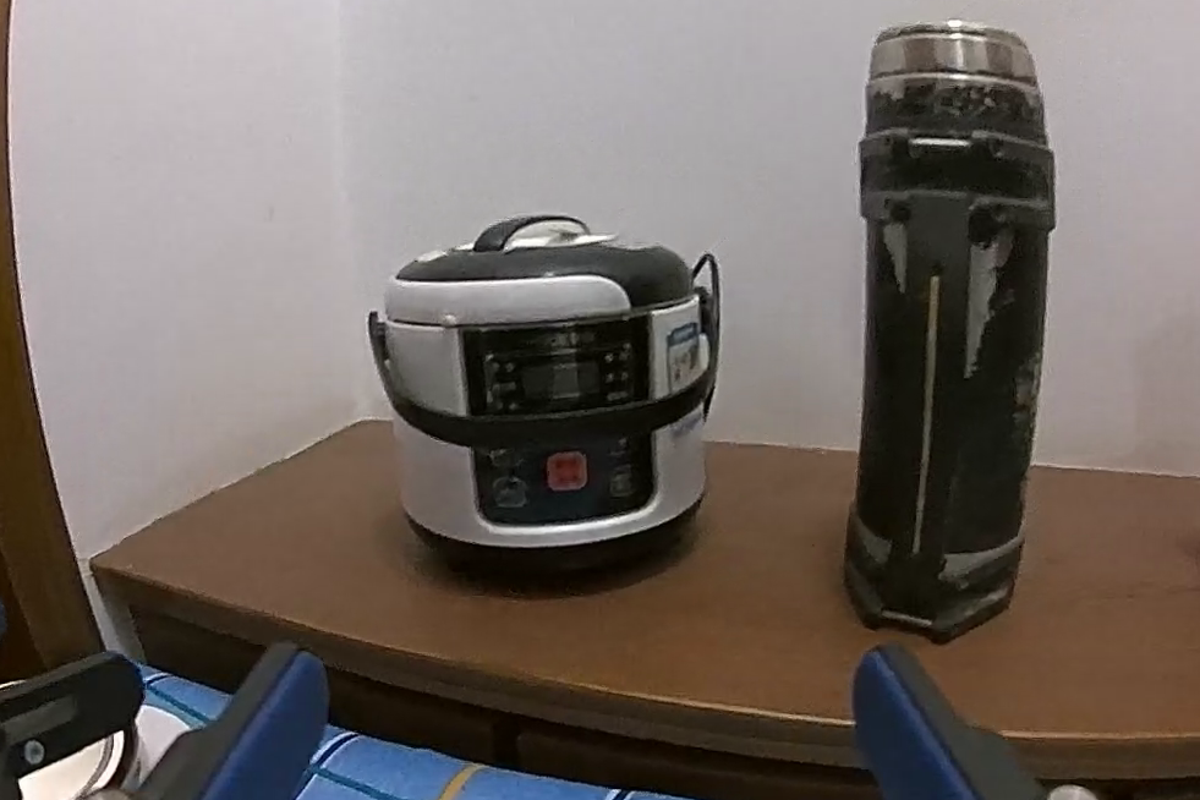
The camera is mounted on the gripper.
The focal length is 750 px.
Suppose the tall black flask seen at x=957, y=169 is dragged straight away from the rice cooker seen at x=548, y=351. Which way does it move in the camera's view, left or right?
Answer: right
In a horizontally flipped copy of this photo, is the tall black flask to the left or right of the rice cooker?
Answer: left
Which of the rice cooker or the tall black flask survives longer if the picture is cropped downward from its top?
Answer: the rice cooker
